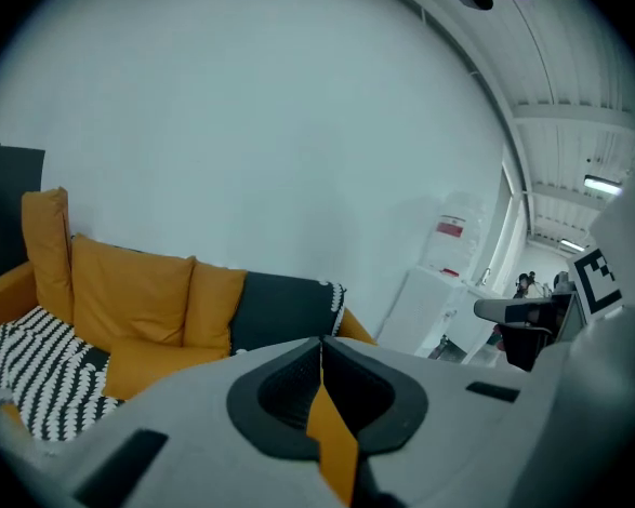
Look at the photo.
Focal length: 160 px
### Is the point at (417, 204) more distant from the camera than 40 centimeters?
yes

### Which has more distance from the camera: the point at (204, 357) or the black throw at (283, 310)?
black throw at (283, 310)

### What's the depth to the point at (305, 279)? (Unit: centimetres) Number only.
70.5

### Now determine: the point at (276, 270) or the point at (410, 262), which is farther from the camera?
point at (410, 262)

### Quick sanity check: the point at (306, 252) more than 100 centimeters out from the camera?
no

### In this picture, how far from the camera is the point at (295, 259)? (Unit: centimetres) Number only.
67.7

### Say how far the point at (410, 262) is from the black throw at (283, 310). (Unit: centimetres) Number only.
77.1

